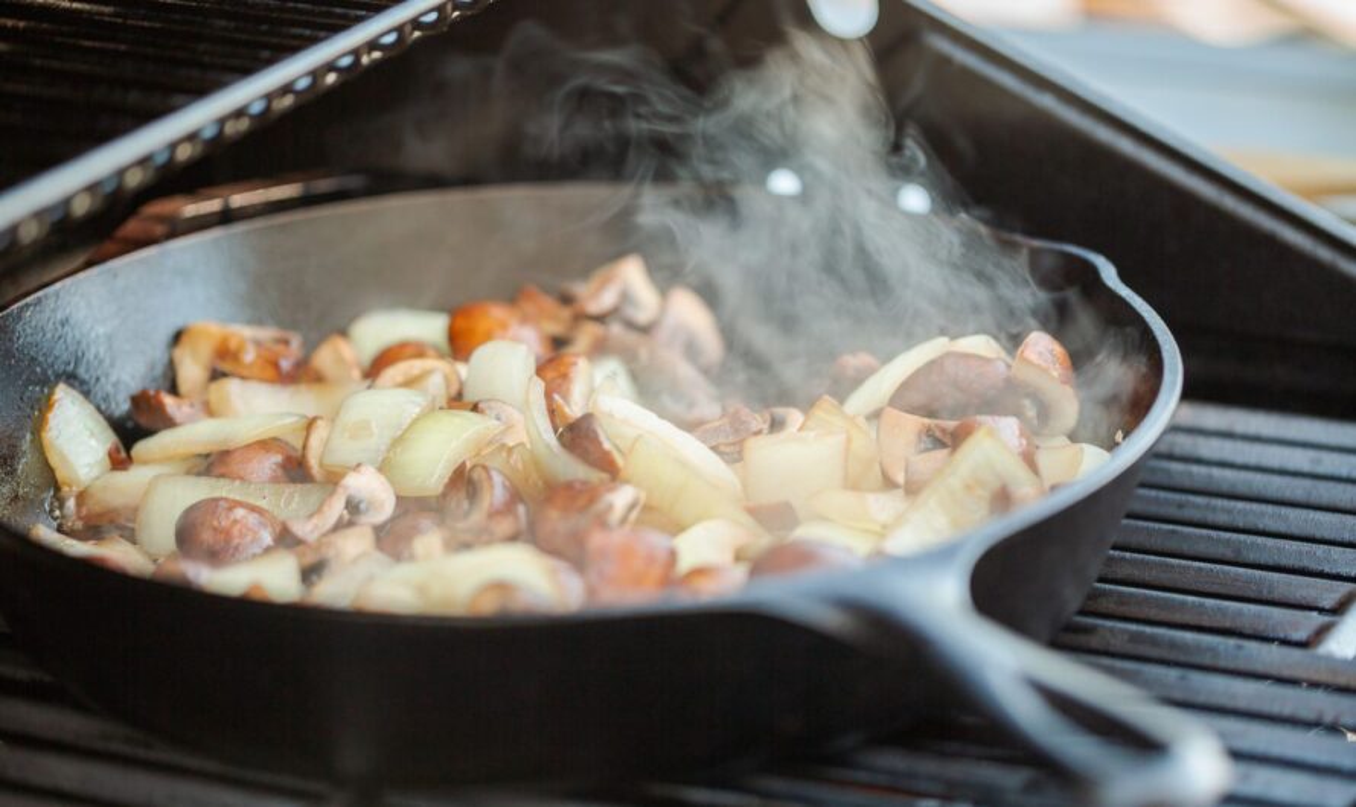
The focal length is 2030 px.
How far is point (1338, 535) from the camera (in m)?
0.530
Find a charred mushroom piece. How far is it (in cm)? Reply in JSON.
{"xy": [582, 515], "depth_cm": 45.0}
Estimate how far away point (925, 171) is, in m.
0.650
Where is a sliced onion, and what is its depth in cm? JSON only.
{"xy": [463, 580], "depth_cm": 42.7}
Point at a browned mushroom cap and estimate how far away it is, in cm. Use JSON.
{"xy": [954, 387], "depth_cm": 51.3}
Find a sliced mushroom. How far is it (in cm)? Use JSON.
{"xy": [233, 355], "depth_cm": 58.0}
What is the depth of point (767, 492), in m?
0.496
